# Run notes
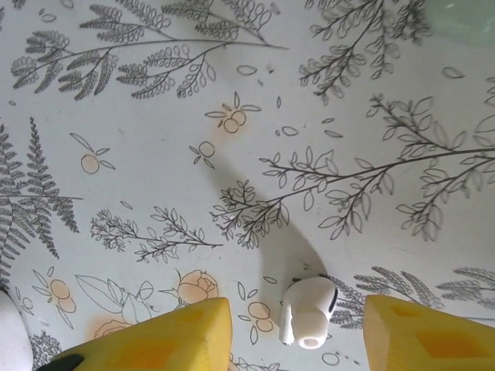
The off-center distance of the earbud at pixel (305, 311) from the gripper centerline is 0.002 m right.
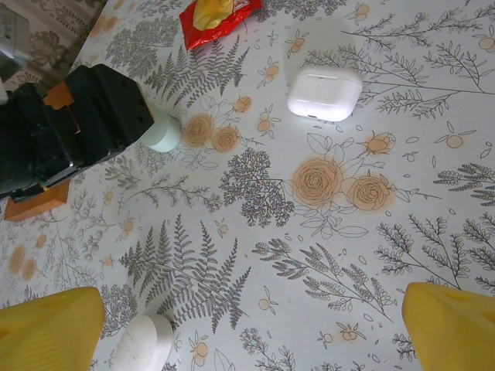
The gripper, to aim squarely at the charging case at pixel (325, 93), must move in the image up.
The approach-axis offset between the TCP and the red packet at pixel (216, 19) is 0.322 m.
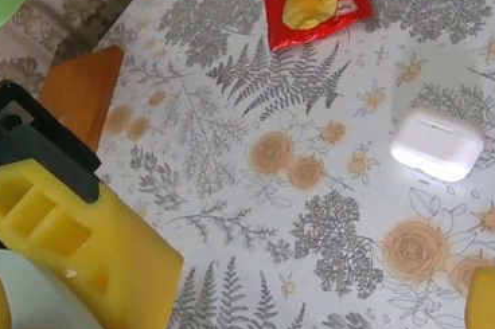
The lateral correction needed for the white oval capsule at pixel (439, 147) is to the right.
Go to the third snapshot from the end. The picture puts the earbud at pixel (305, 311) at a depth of 0.104 m.
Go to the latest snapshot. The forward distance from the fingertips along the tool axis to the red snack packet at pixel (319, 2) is 0.415 m.
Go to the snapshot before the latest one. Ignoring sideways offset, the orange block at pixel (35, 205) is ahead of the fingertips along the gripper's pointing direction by 0.291 m.
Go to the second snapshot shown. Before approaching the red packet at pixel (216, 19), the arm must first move 0.037 m left and 0.099 m up.
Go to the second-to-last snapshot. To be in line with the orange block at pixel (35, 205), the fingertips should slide 0.292 m left.
